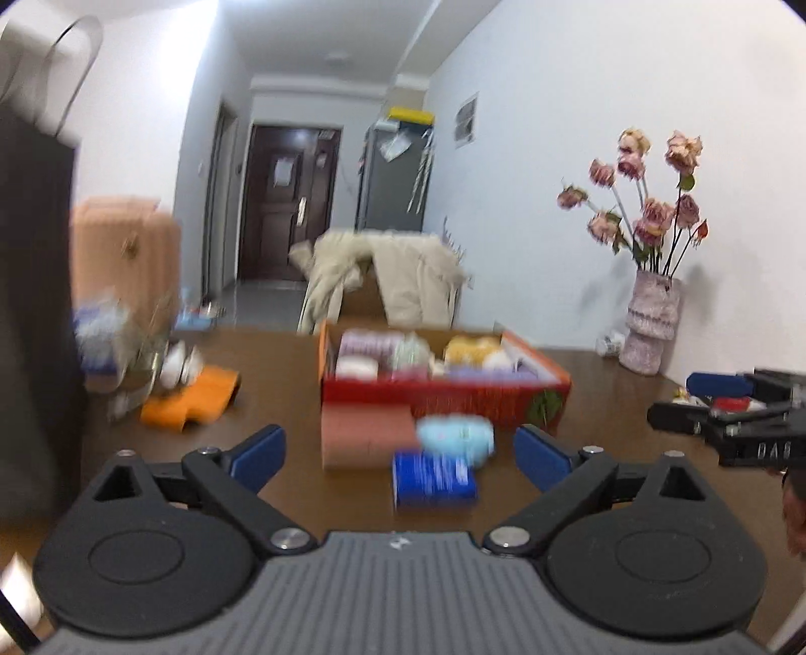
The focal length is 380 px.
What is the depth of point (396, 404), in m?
0.422
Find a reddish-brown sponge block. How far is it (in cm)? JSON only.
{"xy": [359, 435], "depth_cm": 36.6}
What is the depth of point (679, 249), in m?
0.733
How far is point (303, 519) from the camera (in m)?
0.283
